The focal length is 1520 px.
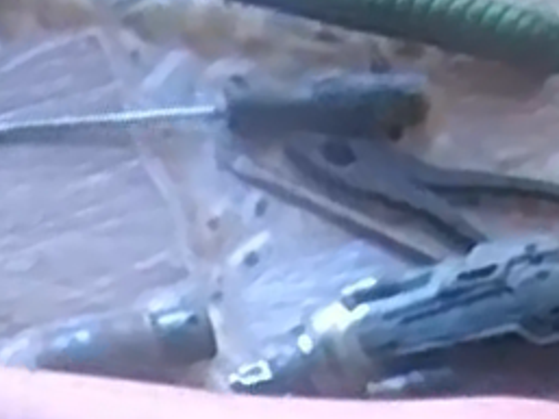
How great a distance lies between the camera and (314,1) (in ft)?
2.343

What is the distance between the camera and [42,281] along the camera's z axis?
684 mm

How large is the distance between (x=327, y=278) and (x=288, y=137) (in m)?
0.067

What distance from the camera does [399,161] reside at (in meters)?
0.713

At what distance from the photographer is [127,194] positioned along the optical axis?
70.1 centimetres

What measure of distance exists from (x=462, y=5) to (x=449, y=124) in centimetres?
5.7

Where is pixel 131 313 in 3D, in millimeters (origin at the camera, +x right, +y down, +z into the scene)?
(-64, 45, 661)

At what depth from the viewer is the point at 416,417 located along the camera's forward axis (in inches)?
14.44

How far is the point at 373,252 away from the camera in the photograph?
69.7cm

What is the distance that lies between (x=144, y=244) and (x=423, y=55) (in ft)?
0.526

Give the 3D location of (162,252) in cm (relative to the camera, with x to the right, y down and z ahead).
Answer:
(-5.4, 2.0, 69.5)

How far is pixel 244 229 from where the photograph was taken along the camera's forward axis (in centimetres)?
70.2

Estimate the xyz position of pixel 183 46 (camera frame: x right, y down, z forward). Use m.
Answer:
(-0.045, -0.077, 0.715)

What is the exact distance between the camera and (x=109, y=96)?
708 millimetres

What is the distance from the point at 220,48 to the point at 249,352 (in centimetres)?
14.6

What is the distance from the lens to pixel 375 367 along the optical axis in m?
0.624
